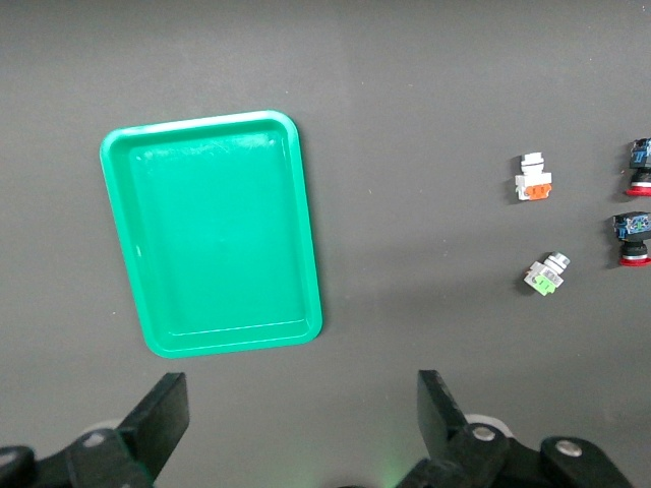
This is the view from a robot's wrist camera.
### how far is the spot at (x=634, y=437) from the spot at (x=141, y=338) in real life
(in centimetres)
Close to 82.8 cm.

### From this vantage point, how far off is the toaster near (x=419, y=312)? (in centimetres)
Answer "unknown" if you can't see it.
unknown

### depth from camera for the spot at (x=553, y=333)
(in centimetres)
Depth: 61.8 cm.

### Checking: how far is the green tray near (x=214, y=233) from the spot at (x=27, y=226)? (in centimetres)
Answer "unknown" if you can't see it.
Roughly 27.0 cm in a straight line.

